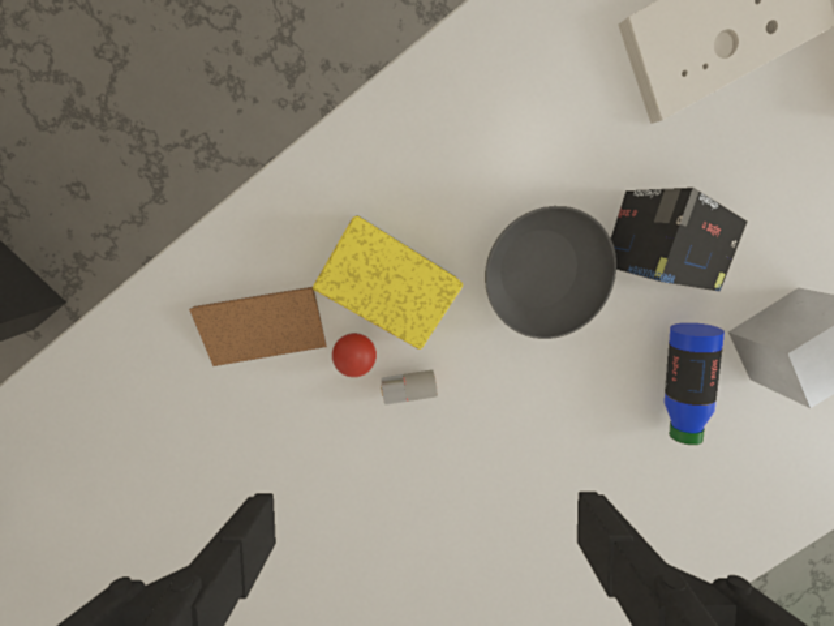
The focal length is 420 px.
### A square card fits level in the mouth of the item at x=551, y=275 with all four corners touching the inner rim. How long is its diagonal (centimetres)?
11

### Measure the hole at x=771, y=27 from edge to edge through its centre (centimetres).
1

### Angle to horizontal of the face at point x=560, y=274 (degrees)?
0

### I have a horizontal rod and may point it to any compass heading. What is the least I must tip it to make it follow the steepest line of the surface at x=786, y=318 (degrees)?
90

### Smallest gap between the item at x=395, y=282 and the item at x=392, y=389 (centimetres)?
3

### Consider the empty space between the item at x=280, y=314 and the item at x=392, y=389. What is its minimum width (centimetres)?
6

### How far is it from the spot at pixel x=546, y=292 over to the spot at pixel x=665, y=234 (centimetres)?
11

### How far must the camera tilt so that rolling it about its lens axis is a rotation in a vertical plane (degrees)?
74

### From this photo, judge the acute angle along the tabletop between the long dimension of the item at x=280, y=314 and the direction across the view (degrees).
9

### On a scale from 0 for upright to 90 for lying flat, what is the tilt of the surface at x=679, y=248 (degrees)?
57

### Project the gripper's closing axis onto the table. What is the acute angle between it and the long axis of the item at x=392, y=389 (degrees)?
6

